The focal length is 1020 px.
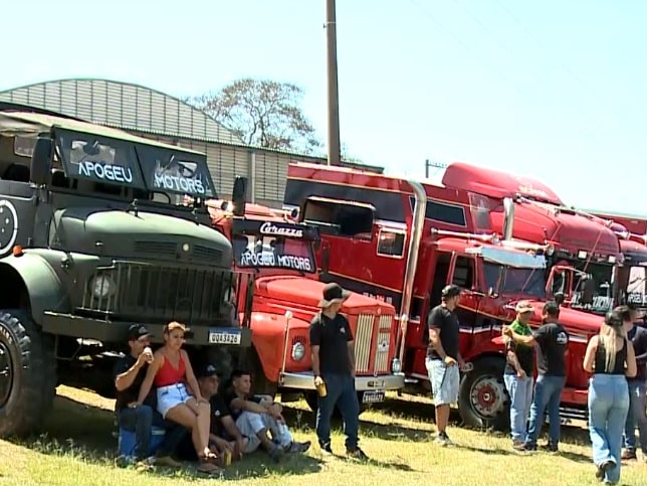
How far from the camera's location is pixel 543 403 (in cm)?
1173

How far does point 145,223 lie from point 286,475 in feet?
8.59

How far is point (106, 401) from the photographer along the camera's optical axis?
40.2ft

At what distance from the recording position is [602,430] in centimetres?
984

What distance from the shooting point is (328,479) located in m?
8.90

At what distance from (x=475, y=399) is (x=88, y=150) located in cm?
643

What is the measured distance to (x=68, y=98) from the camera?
30.6 metres

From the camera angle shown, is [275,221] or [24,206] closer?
[24,206]

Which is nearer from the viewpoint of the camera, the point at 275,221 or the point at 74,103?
the point at 275,221

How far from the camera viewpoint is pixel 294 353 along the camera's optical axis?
38.5 ft

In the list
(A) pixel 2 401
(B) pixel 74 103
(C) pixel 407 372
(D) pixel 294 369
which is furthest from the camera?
(B) pixel 74 103

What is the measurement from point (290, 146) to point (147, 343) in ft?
137

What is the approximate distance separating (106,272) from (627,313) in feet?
18.6

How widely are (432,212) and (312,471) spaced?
21.6 ft

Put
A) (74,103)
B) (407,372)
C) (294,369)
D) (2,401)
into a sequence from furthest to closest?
(74,103) > (407,372) > (294,369) > (2,401)

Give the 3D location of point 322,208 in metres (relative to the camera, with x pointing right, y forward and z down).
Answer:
(-0.01, 15.26, -0.51)

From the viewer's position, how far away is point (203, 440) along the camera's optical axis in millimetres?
8891

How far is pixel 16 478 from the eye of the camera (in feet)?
25.4

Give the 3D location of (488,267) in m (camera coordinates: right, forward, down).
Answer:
(2.28, 14.24, 0.33)

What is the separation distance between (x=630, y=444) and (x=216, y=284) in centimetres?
564

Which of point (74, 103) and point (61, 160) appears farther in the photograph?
point (74, 103)

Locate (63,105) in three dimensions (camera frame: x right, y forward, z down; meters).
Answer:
(-7.79, 30.46, -4.13)

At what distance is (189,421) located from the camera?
887cm
